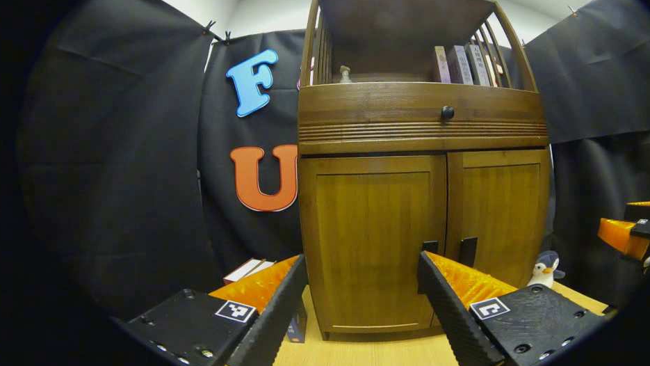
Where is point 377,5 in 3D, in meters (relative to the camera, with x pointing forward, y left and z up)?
(0.422, -0.118, 0.565)

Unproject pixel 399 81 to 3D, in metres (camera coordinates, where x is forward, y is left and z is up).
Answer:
(0.650, -0.244, 0.393)

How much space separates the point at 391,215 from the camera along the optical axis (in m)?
0.370

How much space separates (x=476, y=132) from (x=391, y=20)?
0.503 m

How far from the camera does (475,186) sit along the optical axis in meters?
0.337

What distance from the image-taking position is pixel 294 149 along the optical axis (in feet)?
2.684

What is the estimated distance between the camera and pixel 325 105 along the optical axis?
1.193 feet

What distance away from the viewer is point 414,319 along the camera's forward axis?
401 millimetres

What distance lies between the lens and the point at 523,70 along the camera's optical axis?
0.983 feet

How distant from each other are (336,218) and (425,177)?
17.3 cm

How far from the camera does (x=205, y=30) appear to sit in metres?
0.705

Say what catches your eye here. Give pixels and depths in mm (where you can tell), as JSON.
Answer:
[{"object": "shoe cabinet", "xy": [420, 114], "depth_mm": 335}, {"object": "table", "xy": [369, 365]}]

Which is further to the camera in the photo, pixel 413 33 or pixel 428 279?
pixel 413 33

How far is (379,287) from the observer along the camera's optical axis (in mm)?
397

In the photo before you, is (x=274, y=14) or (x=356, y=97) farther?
(x=274, y=14)

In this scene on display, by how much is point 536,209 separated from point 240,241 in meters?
1.013

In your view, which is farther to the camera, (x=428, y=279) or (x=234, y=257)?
(x=234, y=257)

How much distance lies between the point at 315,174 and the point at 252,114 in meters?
0.611
